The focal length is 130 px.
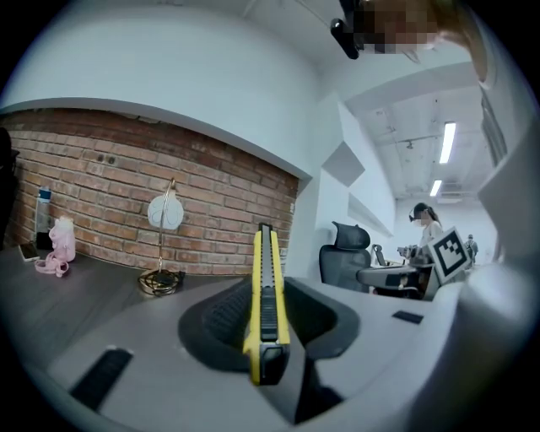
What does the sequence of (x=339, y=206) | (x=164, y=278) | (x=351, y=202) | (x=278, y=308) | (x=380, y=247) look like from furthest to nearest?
(x=380, y=247) > (x=351, y=202) > (x=339, y=206) > (x=164, y=278) > (x=278, y=308)

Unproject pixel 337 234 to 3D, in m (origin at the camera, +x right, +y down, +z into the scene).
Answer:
(0.361, 0.101, 0.628)

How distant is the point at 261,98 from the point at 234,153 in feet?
1.167

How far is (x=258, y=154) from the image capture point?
637 mm

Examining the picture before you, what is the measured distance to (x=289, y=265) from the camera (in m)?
0.804

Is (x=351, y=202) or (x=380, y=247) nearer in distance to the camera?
(x=351, y=202)

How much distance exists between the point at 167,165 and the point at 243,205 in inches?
16.42

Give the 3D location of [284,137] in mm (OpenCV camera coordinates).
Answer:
(88, -449, 652)

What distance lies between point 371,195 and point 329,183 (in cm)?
124.6

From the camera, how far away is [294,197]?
876mm

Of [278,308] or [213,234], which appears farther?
[213,234]

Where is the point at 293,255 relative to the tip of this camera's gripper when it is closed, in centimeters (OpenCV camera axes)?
(14.8, 20.3, 69.1)

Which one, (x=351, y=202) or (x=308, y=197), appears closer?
(x=308, y=197)

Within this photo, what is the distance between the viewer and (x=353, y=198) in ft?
3.754

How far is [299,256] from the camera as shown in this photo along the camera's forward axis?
75.1 centimetres

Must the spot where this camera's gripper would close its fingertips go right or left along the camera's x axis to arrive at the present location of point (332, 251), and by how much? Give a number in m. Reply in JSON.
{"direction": "right", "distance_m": 0.335}

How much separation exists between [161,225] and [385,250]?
4606 mm

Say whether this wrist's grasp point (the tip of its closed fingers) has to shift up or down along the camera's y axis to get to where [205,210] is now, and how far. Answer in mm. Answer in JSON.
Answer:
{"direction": "up", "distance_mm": 80}

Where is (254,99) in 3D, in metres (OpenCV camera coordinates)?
(-0.079, -0.619, 0.536)

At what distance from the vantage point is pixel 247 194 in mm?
684

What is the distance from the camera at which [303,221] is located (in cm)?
78.9

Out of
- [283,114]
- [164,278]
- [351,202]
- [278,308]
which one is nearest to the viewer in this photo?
[278,308]

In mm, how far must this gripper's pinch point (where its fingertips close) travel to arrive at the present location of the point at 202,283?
527

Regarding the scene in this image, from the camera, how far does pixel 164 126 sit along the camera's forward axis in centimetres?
42.9

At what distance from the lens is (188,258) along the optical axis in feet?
1.697

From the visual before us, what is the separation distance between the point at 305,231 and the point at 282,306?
2.301ft

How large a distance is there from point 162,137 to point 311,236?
93.0cm
